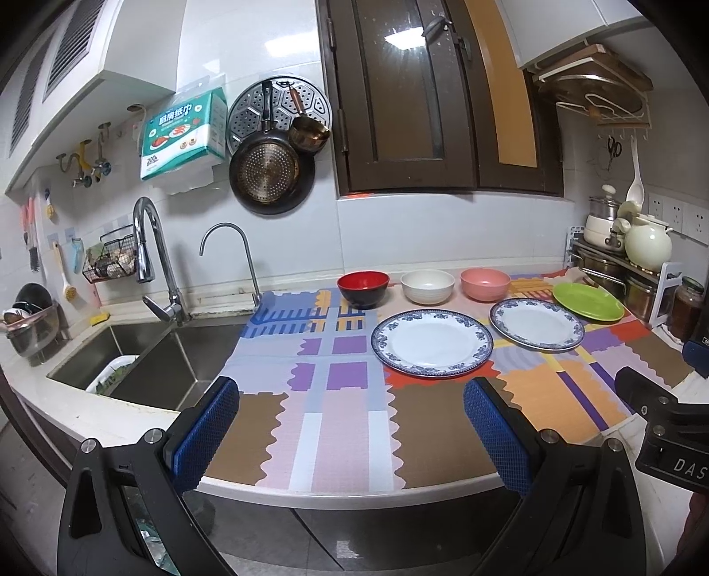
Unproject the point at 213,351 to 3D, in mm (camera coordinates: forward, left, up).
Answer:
(682, 385, -140)

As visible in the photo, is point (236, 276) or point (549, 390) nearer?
point (549, 390)

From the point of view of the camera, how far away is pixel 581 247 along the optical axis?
57.5cm

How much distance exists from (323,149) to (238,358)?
513mm

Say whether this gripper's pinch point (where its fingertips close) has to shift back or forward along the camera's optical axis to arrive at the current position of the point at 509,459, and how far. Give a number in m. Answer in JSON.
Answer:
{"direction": "back", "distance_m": 0.064}

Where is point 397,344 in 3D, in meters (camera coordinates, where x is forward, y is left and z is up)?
(0.464, -0.080, -0.075)

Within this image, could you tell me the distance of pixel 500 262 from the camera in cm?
69.1

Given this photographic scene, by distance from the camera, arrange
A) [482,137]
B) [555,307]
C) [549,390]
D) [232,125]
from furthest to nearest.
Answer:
[482,137]
[232,125]
[555,307]
[549,390]

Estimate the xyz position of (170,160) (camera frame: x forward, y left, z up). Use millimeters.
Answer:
(473, 426, 333)

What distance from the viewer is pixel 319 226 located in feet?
2.205

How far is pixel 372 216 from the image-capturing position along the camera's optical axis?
0.660 meters

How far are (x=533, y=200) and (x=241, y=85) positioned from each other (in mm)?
869

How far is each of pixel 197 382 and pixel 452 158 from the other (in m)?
0.947

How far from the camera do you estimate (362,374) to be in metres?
0.409

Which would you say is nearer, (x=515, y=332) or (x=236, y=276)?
(x=515, y=332)

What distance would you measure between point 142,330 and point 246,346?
0.552 m

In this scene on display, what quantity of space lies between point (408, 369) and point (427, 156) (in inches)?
21.93

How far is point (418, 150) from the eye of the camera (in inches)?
24.80

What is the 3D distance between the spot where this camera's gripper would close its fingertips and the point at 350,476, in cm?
19.0

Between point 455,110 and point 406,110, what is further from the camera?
point 406,110

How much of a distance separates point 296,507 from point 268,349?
31.3 cm

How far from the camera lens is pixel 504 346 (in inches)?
16.65

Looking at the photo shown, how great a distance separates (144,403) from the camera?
0.486 m

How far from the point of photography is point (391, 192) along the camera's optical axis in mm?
665

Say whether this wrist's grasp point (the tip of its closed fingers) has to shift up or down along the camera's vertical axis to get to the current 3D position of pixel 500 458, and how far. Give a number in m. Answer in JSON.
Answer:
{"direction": "down", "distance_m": 0.019}

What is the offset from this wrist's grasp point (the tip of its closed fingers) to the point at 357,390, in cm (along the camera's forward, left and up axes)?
(24.6, -0.9, -9.3)

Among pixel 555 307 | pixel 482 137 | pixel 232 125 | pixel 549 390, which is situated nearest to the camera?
pixel 549 390
